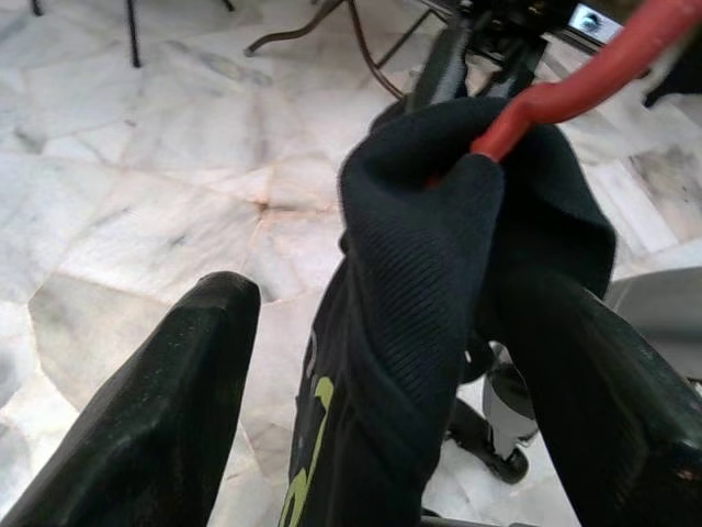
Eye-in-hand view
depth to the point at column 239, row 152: 110.3 cm
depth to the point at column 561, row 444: 7.7 cm
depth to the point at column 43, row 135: 103.9 cm
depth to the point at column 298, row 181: 108.3 cm
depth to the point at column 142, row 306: 87.0 cm
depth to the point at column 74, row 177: 99.4 cm
